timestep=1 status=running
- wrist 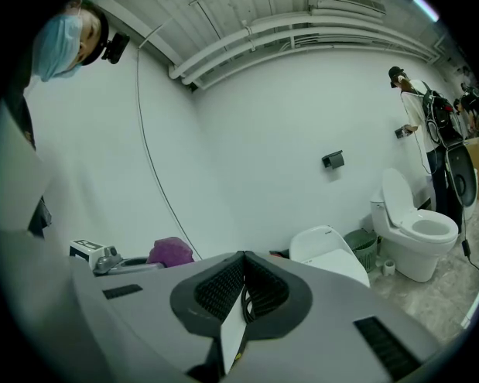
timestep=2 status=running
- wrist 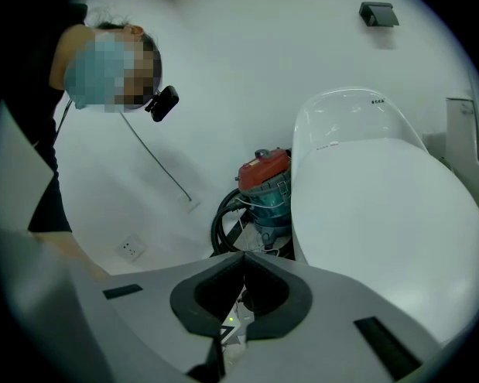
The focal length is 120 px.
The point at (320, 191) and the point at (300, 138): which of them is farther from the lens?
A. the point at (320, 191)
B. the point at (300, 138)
B
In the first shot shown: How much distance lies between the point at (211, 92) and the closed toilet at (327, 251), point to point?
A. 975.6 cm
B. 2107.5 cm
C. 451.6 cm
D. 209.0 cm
D
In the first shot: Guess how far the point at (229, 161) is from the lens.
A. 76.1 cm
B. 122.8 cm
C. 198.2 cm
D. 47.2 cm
B
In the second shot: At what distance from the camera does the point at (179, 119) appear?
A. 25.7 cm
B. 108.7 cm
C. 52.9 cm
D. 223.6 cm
C
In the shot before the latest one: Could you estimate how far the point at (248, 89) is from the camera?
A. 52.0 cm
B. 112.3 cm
B
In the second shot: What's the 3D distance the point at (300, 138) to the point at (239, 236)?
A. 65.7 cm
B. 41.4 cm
A
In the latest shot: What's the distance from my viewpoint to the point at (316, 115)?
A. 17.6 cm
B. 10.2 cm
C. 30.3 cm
C
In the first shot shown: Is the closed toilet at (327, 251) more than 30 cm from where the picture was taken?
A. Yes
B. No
A
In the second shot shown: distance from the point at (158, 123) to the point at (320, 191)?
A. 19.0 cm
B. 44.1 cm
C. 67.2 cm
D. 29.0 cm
C
